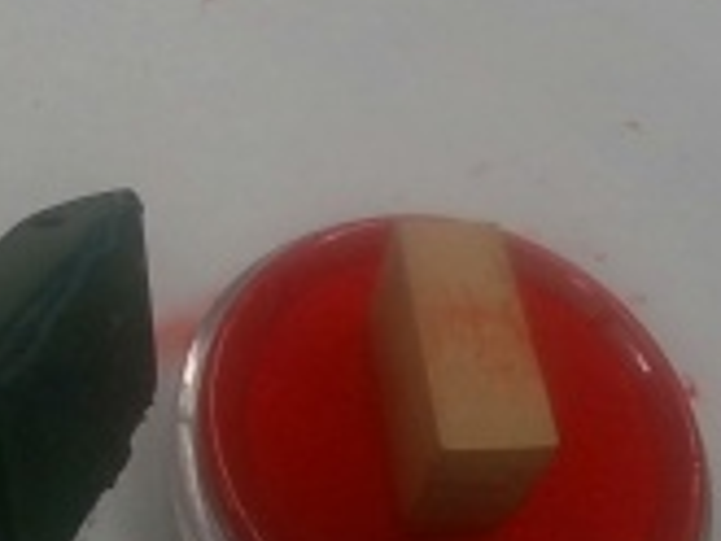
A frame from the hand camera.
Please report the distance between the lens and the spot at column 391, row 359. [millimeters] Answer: Estimated at 130 mm.
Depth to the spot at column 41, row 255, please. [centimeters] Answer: 8.3 cm or so.
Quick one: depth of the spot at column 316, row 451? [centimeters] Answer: Approximately 13.1 cm.
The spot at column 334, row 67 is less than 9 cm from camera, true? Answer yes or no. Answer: No
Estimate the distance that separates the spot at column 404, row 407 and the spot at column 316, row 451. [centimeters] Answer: They're about 1.6 cm apart.
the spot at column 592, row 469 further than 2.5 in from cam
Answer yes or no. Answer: Yes
